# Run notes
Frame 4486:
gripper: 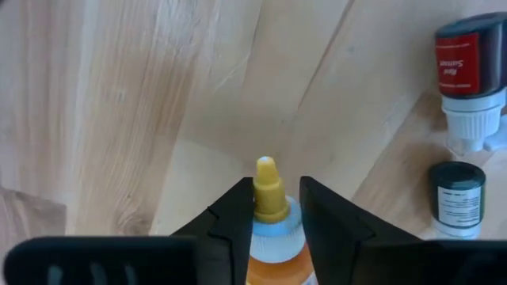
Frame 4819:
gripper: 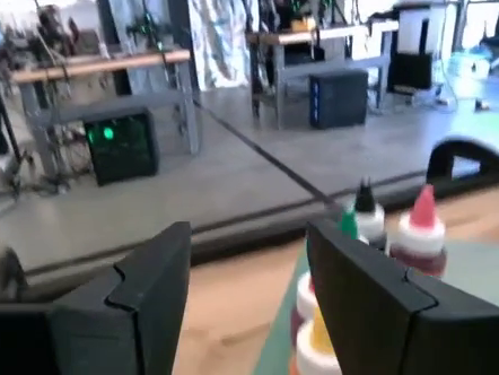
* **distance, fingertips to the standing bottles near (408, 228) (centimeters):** 17.1
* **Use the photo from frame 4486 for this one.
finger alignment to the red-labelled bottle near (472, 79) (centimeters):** right: 6.2; up: 4.7
